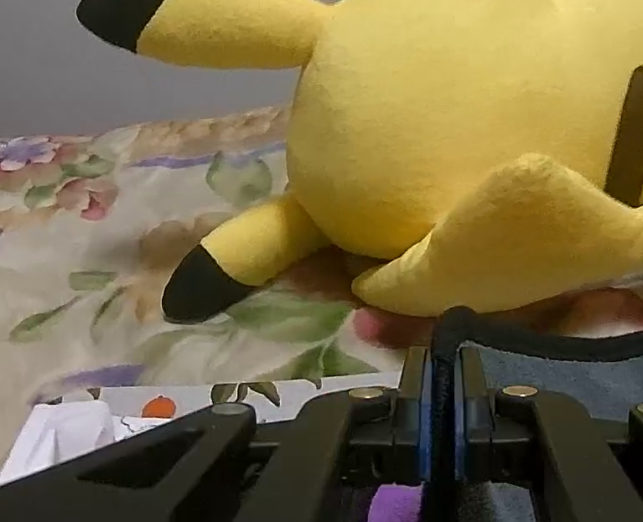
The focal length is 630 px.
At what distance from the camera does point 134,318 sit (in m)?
0.465

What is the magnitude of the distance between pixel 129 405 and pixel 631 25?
1.306ft

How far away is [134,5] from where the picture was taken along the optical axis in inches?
14.35

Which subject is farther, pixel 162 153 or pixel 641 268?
pixel 162 153

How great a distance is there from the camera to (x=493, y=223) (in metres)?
0.302

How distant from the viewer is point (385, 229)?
383mm

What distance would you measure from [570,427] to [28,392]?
1.338 ft

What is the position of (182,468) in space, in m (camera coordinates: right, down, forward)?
(-0.020, 0.028, 0.081)

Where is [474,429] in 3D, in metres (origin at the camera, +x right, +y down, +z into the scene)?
(0.024, 0.028, 0.098)

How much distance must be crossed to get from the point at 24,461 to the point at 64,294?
31.5 centimetres

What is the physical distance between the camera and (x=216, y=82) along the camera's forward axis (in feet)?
4.813

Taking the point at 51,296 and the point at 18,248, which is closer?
the point at 51,296

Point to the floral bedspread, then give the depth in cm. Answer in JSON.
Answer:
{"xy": [23, 225], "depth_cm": 57.1}

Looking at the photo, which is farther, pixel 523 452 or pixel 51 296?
pixel 51 296

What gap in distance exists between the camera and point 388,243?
392mm

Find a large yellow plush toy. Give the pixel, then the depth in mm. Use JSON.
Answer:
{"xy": [526, 116], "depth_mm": 348}

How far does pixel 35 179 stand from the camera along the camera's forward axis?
25.46 inches

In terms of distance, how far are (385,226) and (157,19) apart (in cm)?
19.5

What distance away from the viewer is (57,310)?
1.571 feet
